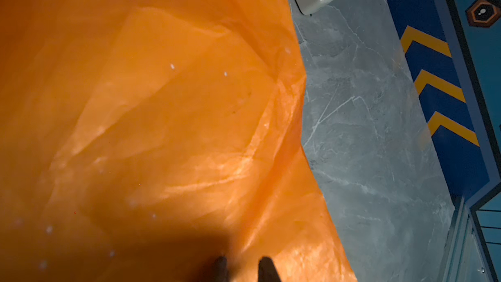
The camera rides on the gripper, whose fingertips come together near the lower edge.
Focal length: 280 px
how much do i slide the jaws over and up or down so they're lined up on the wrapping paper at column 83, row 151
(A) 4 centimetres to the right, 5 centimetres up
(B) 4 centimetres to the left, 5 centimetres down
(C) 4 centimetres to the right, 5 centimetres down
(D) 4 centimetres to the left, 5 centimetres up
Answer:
(D)
